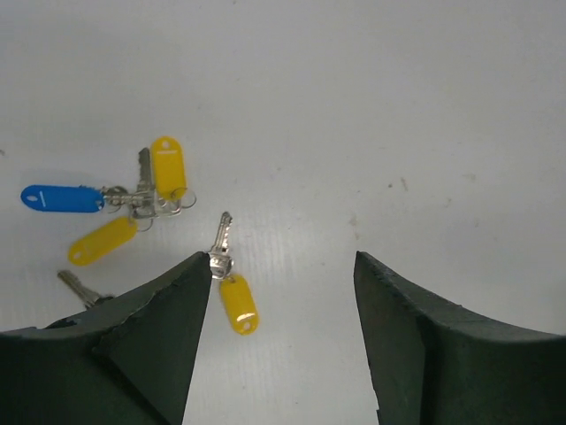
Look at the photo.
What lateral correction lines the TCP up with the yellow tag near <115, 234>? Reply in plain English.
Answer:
11.8cm to the left, approximately.
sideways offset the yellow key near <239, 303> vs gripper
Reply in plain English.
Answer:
Approximately 3.4cm to the left.
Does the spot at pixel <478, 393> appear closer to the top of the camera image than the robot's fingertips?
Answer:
No.
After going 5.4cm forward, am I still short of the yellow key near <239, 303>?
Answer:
no
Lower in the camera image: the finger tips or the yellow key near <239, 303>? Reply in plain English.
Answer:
The yellow key near <239, 303> is lower in the camera image.
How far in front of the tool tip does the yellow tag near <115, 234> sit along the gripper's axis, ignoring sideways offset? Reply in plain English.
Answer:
6.1cm in the pointing direction.
